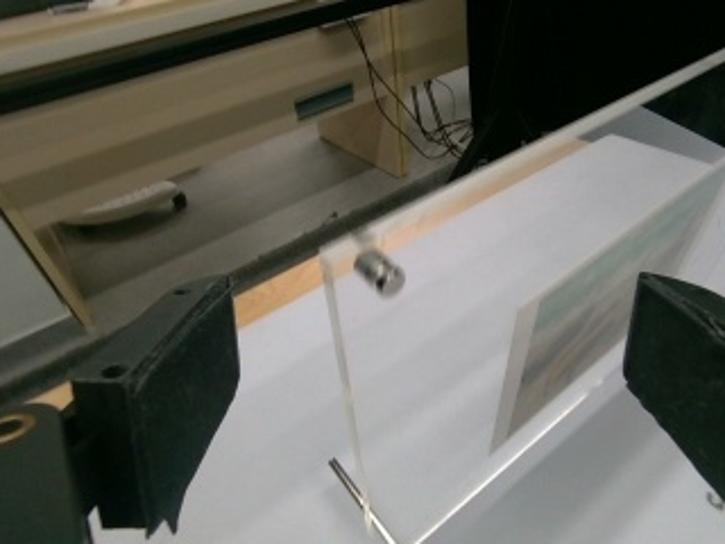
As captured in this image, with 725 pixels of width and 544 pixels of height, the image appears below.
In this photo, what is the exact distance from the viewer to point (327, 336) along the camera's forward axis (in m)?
0.42

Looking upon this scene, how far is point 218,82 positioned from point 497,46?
2.462 ft

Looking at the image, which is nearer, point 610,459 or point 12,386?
point 610,459

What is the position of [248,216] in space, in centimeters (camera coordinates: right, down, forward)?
(-40.5, -19.7, 175.2)

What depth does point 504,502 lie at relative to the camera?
295 millimetres

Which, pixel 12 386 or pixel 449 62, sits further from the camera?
pixel 449 62

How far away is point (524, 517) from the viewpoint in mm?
286

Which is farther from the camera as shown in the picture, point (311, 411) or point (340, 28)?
point (340, 28)

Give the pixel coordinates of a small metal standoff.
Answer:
[381,273]

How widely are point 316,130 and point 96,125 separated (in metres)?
1.13

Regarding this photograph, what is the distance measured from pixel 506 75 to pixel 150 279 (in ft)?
3.91

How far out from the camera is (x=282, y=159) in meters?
2.07

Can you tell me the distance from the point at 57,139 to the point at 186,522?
115.5cm

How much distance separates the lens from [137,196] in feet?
5.65

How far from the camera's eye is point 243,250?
1592 mm

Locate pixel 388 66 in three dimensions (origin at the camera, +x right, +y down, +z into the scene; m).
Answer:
(0.085, -0.664, 1.580)

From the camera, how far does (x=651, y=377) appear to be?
0.297ft

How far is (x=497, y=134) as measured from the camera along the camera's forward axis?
1.41 metres
